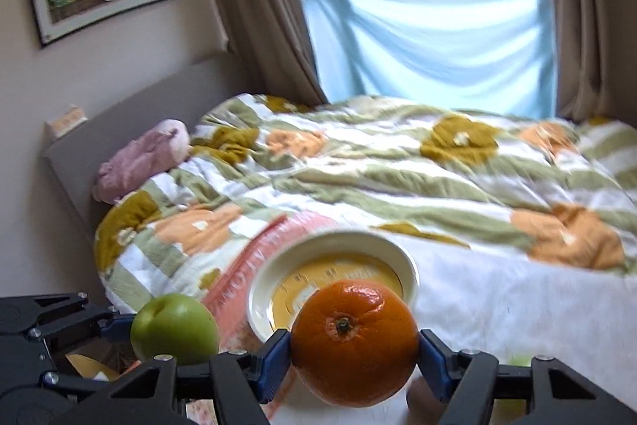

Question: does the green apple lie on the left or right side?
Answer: left

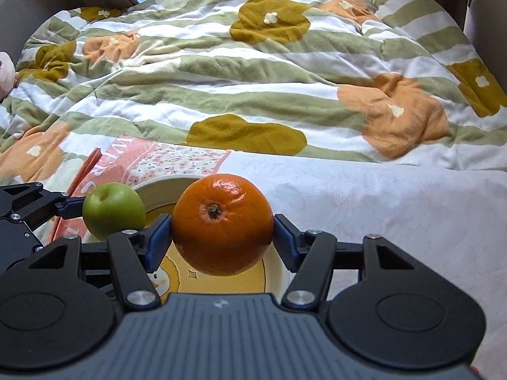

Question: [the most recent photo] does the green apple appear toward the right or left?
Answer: left

